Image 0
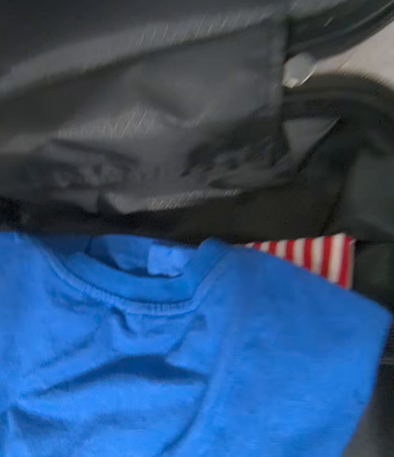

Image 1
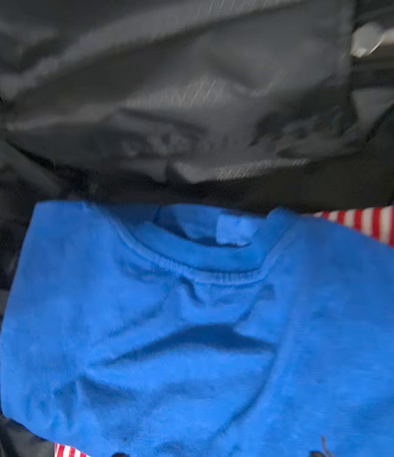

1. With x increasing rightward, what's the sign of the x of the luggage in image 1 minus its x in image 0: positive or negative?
positive
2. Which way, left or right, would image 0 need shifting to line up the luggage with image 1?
right
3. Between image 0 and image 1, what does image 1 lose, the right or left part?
right
